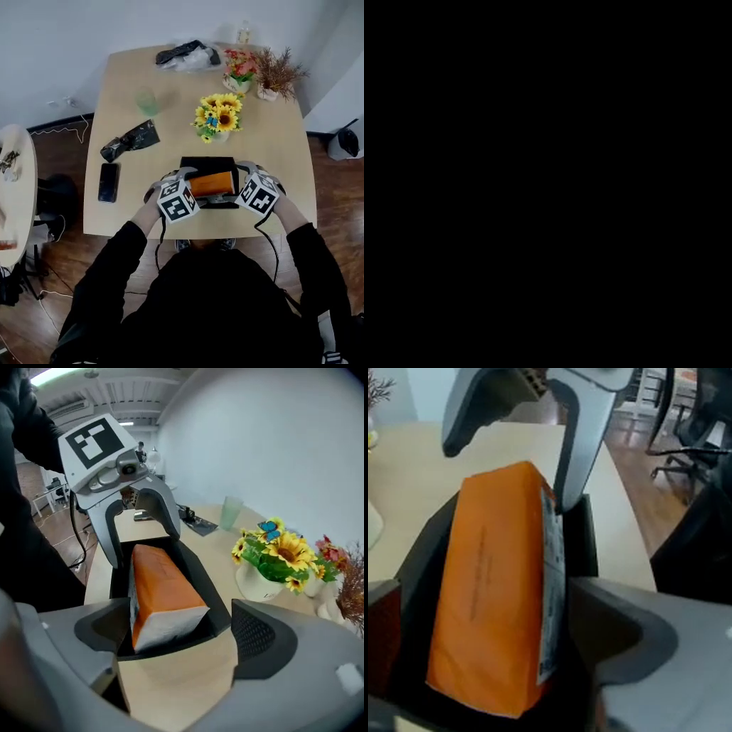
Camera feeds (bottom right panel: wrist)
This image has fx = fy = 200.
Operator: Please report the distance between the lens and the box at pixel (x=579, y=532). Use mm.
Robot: 191 mm.
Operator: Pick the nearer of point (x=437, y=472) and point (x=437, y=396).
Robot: Point (x=437, y=472).
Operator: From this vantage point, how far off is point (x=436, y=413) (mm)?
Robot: 803 mm.
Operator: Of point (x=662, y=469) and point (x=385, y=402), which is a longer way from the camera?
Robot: Point (x=662, y=469).
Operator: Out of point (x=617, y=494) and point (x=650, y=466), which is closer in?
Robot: Point (x=617, y=494).
